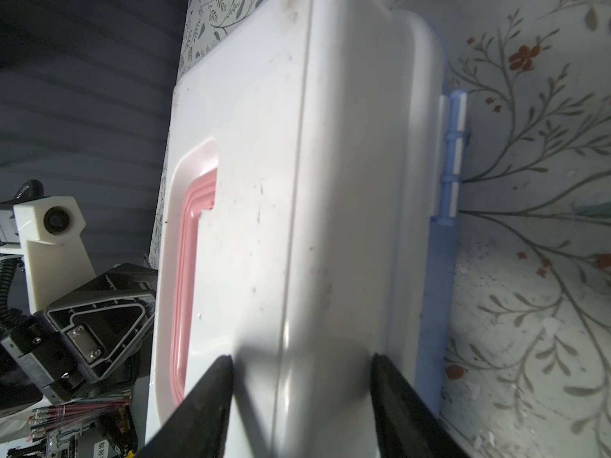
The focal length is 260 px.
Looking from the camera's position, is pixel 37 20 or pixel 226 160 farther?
pixel 37 20

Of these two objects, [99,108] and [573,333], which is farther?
[99,108]

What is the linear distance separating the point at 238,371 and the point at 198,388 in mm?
20

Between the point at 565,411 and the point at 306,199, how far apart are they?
158 millimetres

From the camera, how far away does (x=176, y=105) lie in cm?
15.0

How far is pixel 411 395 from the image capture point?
75mm

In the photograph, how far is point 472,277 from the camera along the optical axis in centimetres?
15.1

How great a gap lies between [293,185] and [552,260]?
139 mm

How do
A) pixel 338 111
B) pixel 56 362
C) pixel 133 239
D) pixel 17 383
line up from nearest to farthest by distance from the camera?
pixel 338 111, pixel 56 362, pixel 17 383, pixel 133 239

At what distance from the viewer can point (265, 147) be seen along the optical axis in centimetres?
8.3

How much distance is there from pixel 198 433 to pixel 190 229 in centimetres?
9.8

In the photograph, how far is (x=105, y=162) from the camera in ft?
1.855

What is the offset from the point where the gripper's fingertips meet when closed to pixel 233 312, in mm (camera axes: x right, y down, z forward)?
(-25, -19, 1)

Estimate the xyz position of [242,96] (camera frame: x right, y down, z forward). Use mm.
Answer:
(-24, -47, 95)

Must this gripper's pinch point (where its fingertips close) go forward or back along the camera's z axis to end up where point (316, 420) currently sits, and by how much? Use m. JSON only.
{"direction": "back", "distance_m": 0.019}

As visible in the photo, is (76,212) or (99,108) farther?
(99,108)

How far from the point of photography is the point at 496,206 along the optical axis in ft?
0.474

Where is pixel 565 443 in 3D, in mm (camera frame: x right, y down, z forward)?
(121, 93, 123)

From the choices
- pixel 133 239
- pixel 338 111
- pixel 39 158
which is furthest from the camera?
pixel 133 239

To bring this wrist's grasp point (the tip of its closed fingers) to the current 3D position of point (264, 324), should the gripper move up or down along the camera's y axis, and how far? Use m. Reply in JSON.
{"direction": "up", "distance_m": 0.020}

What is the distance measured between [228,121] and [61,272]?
215 millimetres

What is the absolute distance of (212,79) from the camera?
0.116 m

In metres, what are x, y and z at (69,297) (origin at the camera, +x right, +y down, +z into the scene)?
(-0.185, 0.050, 0.201)

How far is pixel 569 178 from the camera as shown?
124mm

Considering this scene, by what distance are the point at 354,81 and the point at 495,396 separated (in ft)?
0.551

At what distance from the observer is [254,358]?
0.084m

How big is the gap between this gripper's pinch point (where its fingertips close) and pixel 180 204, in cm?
10.8
